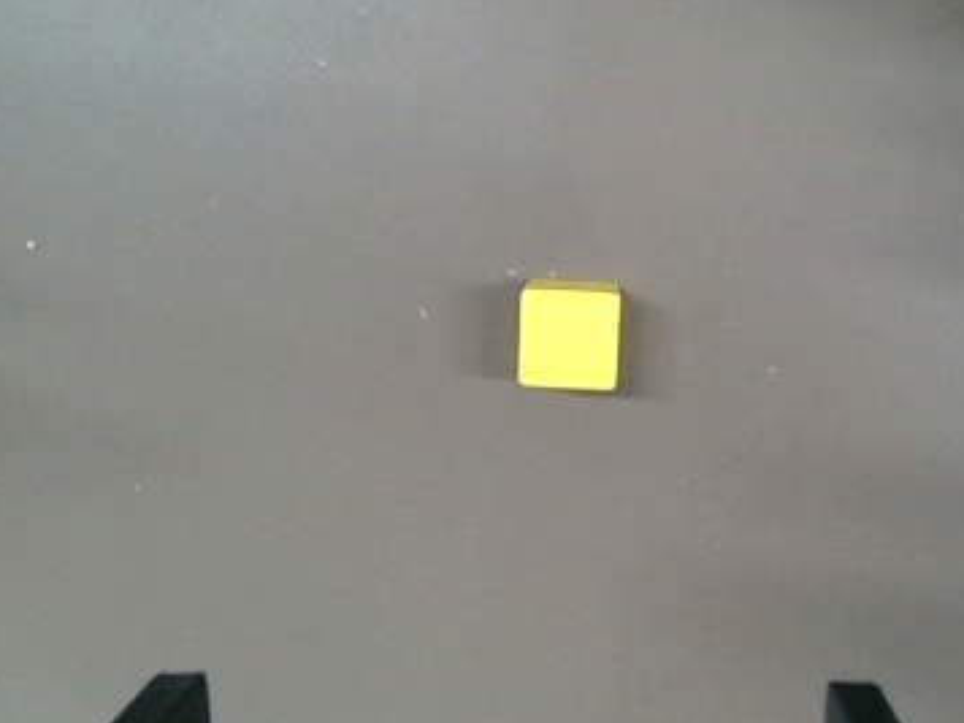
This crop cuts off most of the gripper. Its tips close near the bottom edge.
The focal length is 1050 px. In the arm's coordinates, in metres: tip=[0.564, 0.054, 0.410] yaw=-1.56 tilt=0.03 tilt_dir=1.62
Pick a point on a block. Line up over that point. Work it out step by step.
Block: at (570, 320)
Spot straight below the gripper: (591, 359)
Error right in the image ≈ -0.010 m
Error up in the image ≈ 0.020 m
Image right, in the arm's axes = (cos(yaw), sin(yaw)) = (cos(-1.56), sin(-1.56)) = (0.011, -1.000)
Image up, in the arm's axes = (-sin(yaw), cos(yaw)) = (1.000, 0.011)
Move = error right * image right + error up * image up = -0.010 * (0.011, -1.000) + 0.020 * (1.000, 0.011) = (0.020, 0.010) m
Target = tip + move = (0.564, 0.054) + (0.020, 0.010) = (0.584, 0.064) m
Distance to move = sqrt(0.020^2 + 0.010^2) = 0.022 m
Lined up to begin with (within 0.02 m)? 0.022 >= 0.02, so no
